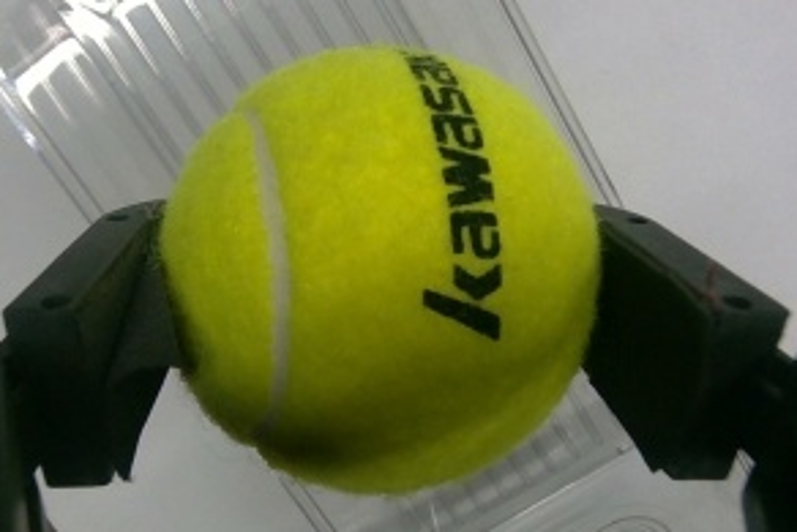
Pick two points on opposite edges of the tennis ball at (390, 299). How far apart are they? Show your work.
Actual size ≈ 5.3 cm
Edge pixels: (339, 49), (429, 485)
Apparent size = sqrt((429 - 339)^2 + (485 - 49)^2) = 445 px
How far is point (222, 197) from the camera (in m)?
0.064
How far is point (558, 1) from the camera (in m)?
0.188
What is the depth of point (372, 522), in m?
0.225
